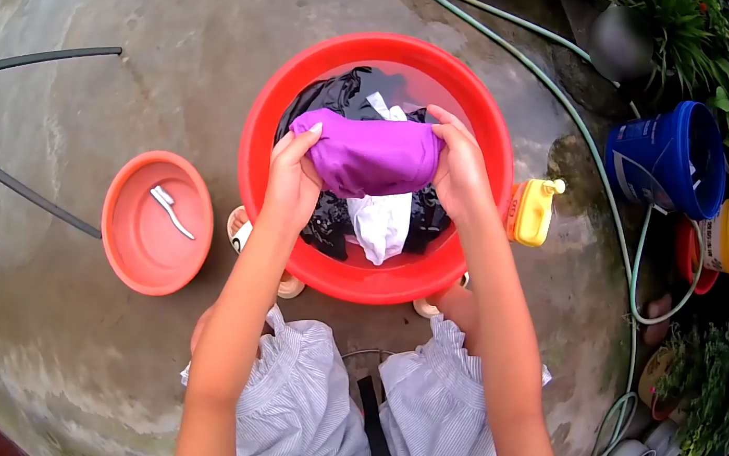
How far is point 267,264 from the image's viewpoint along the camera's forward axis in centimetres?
30.5

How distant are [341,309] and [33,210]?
1.493 meters

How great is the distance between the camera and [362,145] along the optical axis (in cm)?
30.9

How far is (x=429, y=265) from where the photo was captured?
724mm

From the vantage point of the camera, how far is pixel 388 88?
0.728 m

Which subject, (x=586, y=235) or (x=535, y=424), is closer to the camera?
(x=535, y=424)

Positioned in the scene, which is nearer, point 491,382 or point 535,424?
point 535,424

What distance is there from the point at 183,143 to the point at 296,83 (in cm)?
41.6

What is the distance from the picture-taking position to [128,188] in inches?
27.76

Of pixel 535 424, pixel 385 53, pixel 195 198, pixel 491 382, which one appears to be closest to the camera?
pixel 535 424

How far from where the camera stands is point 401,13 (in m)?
0.808

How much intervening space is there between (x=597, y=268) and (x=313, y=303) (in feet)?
2.951

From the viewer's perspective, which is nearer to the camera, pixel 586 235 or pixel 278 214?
pixel 278 214

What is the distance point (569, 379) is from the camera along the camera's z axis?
822mm

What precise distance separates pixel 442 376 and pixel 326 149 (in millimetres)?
327

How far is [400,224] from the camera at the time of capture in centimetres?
72.8

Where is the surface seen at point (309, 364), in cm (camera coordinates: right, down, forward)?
(-8.0, 20.9, 45.4)

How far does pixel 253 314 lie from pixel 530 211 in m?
0.598

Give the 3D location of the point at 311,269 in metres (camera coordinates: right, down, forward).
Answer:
(-0.125, 0.098, 0.748)

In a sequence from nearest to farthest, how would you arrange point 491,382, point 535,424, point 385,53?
point 535,424 → point 491,382 → point 385,53

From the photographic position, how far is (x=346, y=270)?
0.760 metres

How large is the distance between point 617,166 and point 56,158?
2.052m

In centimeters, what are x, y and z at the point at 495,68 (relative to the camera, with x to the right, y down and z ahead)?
(39.6, -46.0, 80.3)
